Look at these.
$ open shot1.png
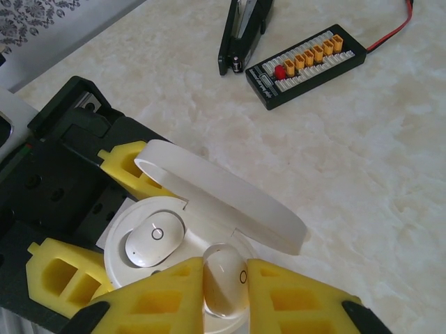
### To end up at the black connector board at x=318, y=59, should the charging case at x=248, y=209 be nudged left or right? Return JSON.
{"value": "right"}

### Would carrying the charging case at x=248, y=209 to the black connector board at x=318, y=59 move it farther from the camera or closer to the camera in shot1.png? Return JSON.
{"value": "farther"}

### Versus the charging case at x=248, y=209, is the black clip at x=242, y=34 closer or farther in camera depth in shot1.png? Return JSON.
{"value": "farther"}

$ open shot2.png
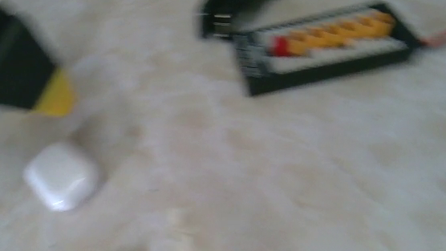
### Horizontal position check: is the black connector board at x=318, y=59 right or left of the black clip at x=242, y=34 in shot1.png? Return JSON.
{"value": "right"}

